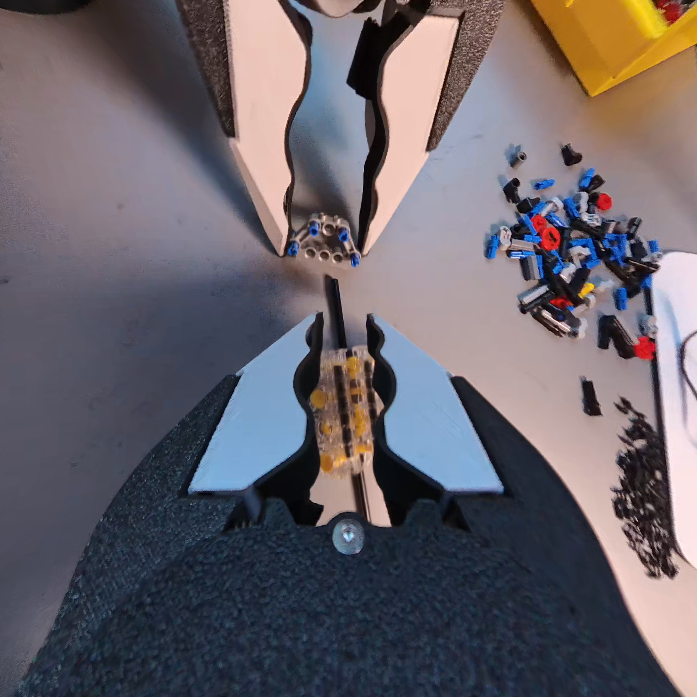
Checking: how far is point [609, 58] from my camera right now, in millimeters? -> roughly 203 millimeters
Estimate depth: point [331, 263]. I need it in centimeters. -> roughly 17.6 centimeters
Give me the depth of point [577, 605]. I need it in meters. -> roughly 0.047 meters
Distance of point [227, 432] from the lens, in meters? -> roughly 0.076 meters
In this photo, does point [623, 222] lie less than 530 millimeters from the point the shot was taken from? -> yes
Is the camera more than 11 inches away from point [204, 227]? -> no
